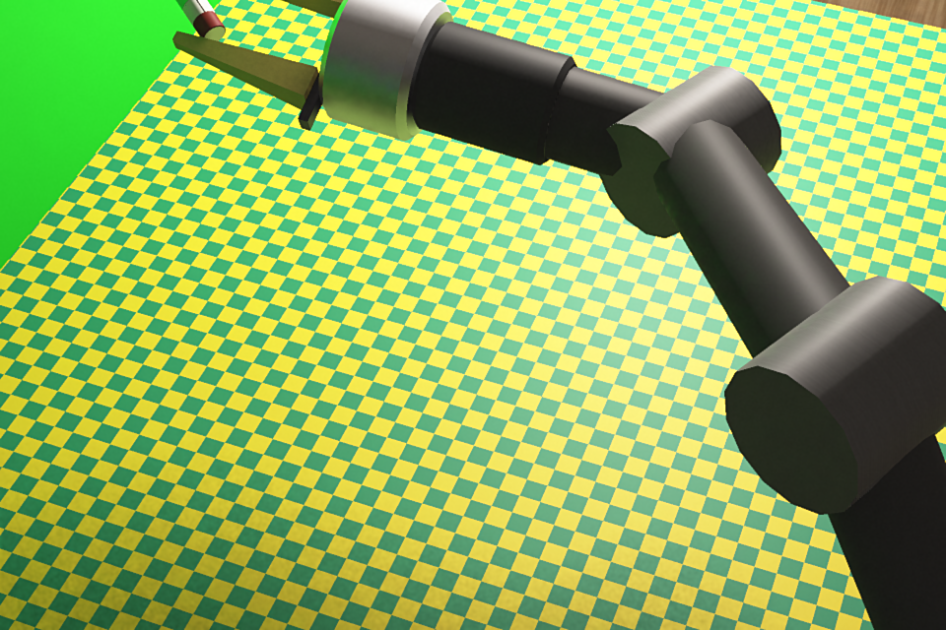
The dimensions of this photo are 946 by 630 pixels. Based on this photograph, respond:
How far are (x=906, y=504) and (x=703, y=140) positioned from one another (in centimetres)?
24.2

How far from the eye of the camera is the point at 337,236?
107.2 cm

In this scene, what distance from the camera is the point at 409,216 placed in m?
1.086

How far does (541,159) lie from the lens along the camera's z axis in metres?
0.856

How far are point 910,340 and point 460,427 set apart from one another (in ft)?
1.296

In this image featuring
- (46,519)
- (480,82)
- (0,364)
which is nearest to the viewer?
(480,82)

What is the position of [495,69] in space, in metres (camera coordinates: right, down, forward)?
(0.011, -0.126, 0.840)

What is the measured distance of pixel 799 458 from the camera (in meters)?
0.615

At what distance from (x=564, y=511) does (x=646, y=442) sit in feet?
0.232

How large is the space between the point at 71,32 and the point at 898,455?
0.656 meters

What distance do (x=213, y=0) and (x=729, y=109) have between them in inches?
21.41

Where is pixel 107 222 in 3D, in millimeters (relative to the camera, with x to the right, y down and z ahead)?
(-241, -61, 1081)

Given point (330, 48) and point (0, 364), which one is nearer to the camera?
point (330, 48)

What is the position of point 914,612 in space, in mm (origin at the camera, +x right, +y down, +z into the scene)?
(171, 115, 634)

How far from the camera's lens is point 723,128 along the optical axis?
2.671ft

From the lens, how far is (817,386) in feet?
1.940

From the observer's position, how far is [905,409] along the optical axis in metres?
0.602

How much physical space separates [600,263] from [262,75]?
28.3 cm

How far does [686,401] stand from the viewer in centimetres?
97.6

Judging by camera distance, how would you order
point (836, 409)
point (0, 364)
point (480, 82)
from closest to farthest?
point (836, 409) → point (480, 82) → point (0, 364)

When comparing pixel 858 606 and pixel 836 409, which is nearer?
pixel 836 409

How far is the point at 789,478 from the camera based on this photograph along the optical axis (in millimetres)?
627

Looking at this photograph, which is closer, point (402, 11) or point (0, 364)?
point (402, 11)
